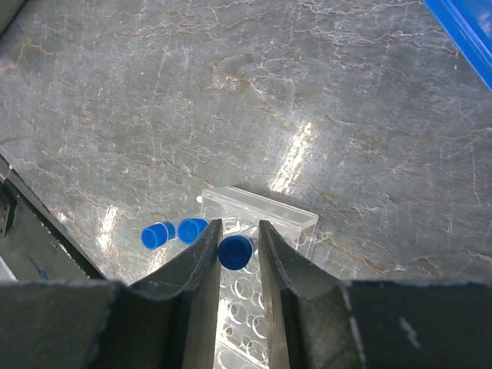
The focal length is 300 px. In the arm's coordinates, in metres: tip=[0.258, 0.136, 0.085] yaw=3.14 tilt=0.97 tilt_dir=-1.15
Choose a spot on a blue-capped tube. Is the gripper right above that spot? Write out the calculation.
Blue-capped tube: at (234, 251)
Spot straight below the gripper: (289, 214)
Error right in the picture ~ 0.004 m
Error up in the picture ~ -0.009 m
Picture right, in the arm's axes = (cos(yaw), sin(yaw)) = (cos(3.14), sin(3.14)) = (-1.000, 0.002)
Picture up, in the arm's axes = (-sin(yaw), cos(yaw)) = (-0.002, -1.000)
Move = error right * picture right + error up * picture up = 0.004 * (-1.000, 0.002) + (-0.009) * (-0.002, -1.000) = (-0.004, 0.009) m
Target = tip + move = (0.258, 0.136) + (-0.004, 0.009) = (0.254, 0.145) m
Distance to move = sqrt((-0.004)**2 + 0.009**2) = 0.010 m
Lined up (within 0.02 m)? 0.010 < 0.02, so yes
